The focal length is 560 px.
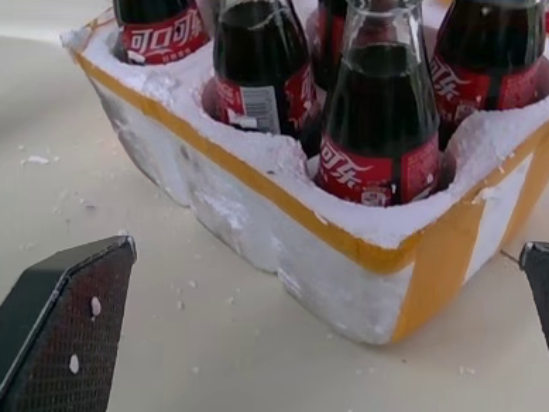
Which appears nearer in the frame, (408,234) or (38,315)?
(38,315)

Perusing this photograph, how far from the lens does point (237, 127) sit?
0.911 ft

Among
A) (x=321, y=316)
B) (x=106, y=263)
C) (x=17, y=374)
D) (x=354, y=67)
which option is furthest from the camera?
(x=321, y=316)

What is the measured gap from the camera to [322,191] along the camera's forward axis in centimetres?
23.3

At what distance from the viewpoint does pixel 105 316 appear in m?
0.085

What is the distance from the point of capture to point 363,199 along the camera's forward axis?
23.7 cm

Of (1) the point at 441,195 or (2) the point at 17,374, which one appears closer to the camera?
(2) the point at 17,374

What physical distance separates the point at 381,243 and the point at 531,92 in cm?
11.4

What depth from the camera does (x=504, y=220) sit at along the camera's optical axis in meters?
0.283

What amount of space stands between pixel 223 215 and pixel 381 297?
0.101m

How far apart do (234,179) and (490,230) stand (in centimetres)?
12.7

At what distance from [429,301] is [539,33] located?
13.1cm

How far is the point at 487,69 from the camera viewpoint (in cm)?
25.2

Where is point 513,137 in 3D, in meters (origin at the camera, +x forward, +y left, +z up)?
(0.242, -0.101, 0.029)

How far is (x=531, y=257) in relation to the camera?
0.100 m

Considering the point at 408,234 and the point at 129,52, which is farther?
the point at 129,52

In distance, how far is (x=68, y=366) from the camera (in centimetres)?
7.0

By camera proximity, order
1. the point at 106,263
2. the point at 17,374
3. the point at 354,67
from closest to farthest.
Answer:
1. the point at 17,374
2. the point at 106,263
3. the point at 354,67

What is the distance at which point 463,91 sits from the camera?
0.855ft

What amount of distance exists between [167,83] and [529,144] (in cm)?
17.5

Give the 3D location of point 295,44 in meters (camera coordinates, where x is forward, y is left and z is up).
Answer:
(0.263, -0.010, 0.075)

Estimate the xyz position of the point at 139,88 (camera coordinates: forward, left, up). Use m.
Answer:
(0.290, 0.071, 0.061)

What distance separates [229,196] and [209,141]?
34mm
